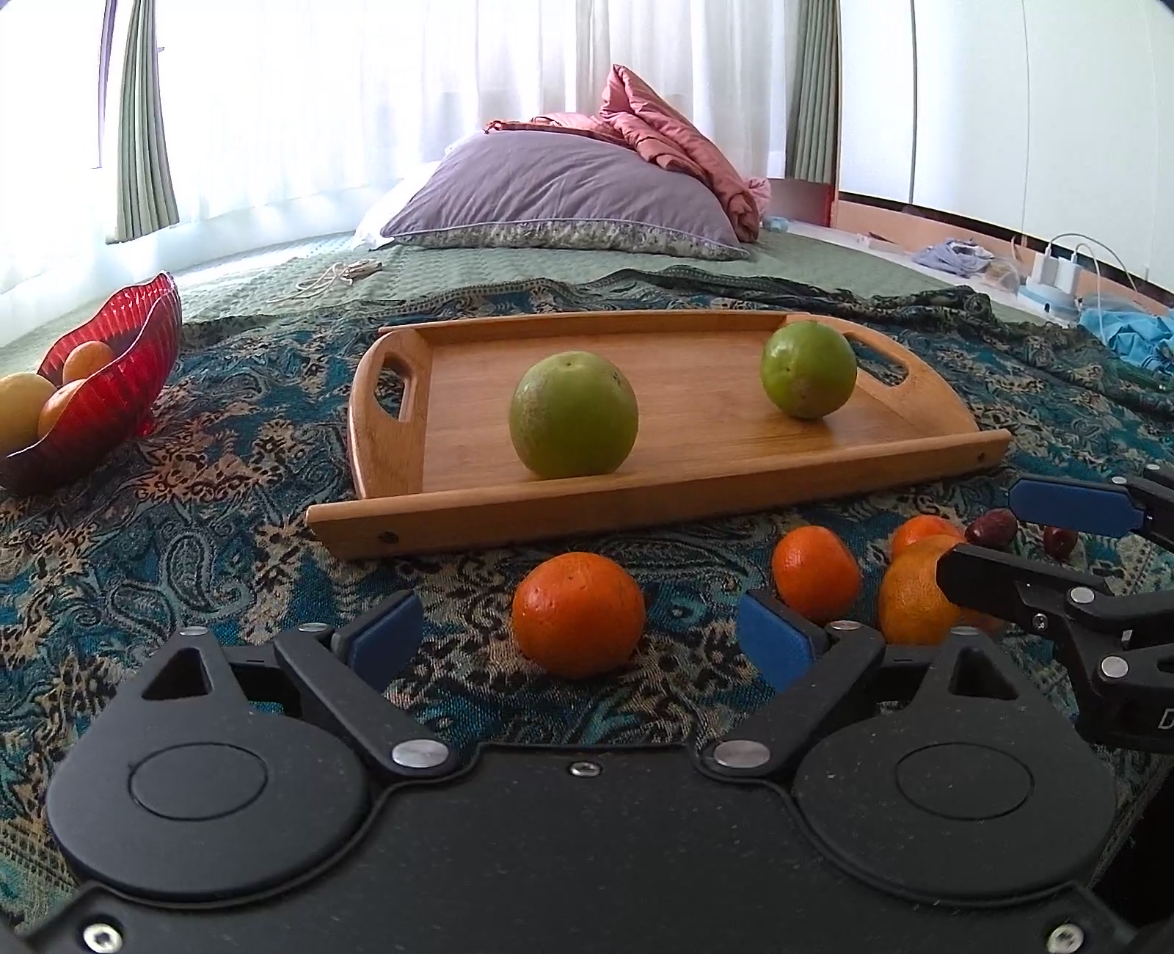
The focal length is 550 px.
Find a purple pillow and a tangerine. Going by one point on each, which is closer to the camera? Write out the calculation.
Purple pillow: pixel (519, 187), depth ≈ 93.3 cm
Tangerine: pixel (577, 614), depth ≈ 14.9 cm
Depths: 14.9 < 93.3
Closer: tangerine
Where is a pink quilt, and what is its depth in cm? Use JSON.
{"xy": [633, 117], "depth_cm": 107.9}
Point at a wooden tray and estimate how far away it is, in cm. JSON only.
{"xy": [446, 475], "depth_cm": 25.4}
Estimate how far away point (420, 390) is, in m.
0.33
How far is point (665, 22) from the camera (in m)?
1.36
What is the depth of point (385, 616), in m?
0.12
